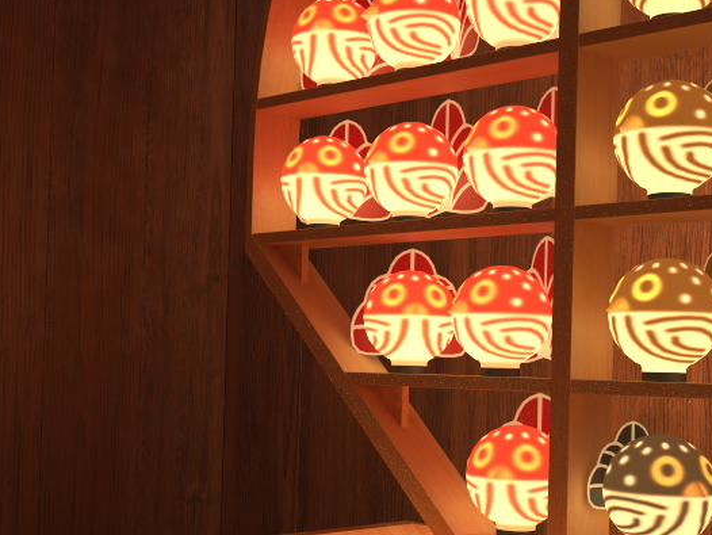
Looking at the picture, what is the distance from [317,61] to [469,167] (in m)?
0.37

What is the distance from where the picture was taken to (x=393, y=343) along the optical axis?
1732 millimetres

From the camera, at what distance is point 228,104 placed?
297 cm

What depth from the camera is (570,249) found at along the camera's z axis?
153 cm

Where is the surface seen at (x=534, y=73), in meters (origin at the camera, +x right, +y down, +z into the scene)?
(0.25, -0.27, 1.69)

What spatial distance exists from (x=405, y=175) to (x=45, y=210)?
112 cm

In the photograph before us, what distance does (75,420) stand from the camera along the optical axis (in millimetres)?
2608

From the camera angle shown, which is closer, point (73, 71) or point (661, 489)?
point (661, 489)

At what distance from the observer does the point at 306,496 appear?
8.86 feet

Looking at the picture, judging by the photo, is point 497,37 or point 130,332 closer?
point 497,37

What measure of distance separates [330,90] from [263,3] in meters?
1.16

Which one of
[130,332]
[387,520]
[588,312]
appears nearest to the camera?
[588,312]

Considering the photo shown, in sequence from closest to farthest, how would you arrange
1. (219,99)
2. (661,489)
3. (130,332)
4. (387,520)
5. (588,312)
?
(661,489) → (588,312) → (387,520) → (130,332) → (219,99)

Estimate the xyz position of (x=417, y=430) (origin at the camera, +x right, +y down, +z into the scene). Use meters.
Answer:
(0.09, 0.24, 1.78)

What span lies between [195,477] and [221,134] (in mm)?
836

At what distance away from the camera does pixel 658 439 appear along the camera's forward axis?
57.5 inches

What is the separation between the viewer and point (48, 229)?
2.58 metres

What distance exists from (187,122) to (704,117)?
5.43 feet

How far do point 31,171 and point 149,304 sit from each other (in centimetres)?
42

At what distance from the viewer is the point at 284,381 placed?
2.78 metres

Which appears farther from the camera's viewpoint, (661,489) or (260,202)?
(260,202)

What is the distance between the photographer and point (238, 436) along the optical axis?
2.88 metres

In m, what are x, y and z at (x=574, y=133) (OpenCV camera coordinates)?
(0.28, -0.17, 1.54)
